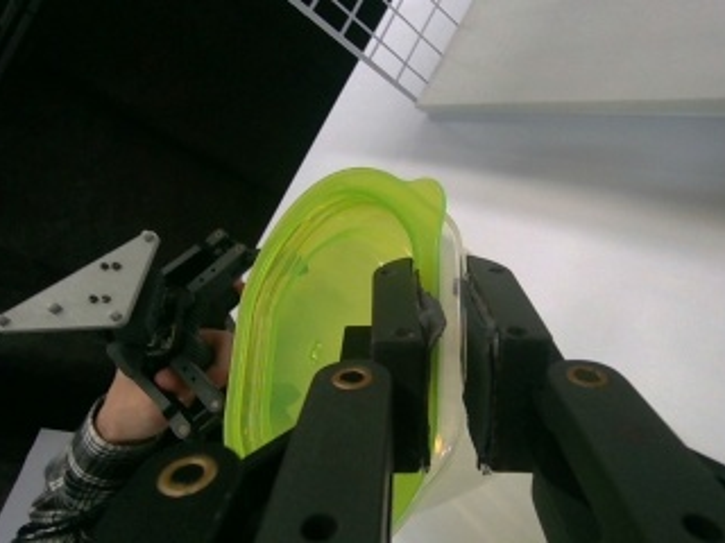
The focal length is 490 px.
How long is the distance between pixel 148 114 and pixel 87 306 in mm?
932

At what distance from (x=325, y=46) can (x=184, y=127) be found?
387 mm

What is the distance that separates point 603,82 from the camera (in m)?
0.223

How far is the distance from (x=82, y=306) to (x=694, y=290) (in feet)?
1.008

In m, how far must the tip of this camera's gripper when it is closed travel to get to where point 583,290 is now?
0.125

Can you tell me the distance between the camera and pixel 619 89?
21.4cm

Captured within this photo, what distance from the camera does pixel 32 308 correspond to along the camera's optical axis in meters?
0.291

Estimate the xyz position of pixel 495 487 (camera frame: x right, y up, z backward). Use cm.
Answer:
(5.8, -9.4, -20.9)

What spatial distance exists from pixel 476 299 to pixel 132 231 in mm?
1183

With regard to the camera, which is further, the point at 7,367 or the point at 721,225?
the point at 7,367

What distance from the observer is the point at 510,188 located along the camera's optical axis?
269 mm

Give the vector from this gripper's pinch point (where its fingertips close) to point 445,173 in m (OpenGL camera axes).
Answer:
(0.039, 0.072, -0.214)

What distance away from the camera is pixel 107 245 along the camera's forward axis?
1.124m

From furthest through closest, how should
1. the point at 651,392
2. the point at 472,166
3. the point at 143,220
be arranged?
1. the point at 143,220
2. the point at 472,166
3. the point at 651,392

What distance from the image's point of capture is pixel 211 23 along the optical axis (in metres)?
1.087

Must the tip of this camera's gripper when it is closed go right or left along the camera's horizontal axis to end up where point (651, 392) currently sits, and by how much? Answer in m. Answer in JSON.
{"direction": "right", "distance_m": 0.087}

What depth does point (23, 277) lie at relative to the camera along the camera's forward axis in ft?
3.478

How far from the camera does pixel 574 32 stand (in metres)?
0.253

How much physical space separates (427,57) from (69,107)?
91.0cm

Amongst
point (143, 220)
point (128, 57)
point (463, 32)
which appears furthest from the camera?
point (143, 220)

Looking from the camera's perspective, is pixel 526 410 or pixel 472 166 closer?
pixel 526 410

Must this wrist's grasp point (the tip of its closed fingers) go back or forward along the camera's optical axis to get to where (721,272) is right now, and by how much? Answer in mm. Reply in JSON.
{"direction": "forward", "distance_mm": 54}

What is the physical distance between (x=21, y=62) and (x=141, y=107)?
0.692 feet

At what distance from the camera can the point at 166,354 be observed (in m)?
0.321

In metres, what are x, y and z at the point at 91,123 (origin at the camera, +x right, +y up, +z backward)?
(-0.556, 0.307, -1.051)

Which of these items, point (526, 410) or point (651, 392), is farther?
point (651, 392)

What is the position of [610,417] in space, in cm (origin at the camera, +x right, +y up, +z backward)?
(3.1, -1.8, -6.0)
